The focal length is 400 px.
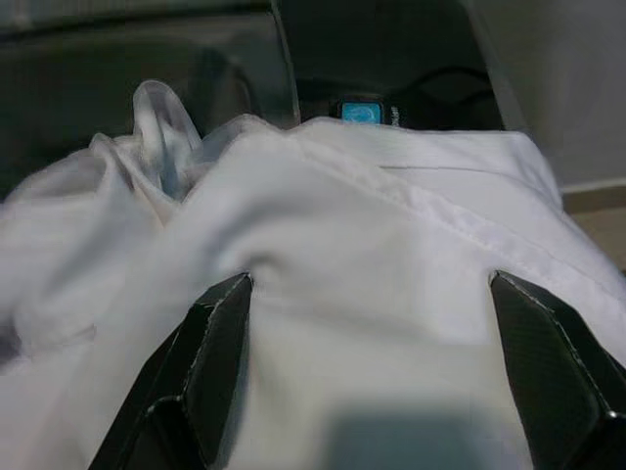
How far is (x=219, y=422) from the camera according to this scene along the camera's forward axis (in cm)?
8.7

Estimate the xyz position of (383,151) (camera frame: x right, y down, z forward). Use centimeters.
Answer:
(2.2, -2.7, 13.2)

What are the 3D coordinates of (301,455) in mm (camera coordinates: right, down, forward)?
(-3, 49, 86)

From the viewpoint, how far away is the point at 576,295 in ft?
0.371

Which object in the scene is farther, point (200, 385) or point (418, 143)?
point (418, 143)

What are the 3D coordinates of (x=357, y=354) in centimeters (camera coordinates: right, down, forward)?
(1.0, 3.1, 9.9)

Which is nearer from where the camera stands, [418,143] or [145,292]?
[145,292]

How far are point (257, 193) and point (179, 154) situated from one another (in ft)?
0.585

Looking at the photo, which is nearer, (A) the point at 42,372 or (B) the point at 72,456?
(B) the point at 72,456

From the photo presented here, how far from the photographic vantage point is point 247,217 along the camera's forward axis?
0.376 feet

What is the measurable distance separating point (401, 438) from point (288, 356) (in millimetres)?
32

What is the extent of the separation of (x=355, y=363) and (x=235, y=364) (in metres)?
0.030

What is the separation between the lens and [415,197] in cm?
11.9

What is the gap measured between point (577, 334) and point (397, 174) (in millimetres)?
68

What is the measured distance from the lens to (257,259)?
0.114 m

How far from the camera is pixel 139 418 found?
0.217ft

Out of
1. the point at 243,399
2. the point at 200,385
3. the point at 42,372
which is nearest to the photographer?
the point at 200,385

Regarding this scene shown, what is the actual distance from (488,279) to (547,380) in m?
0.036

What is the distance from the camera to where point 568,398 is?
73 mm

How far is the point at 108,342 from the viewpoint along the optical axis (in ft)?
0.339

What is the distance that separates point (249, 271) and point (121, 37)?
225 millimetres

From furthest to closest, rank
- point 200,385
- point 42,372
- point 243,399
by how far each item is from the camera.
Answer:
point 42,372 → point 243,399 → point 200,385

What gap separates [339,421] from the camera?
90 millimetres
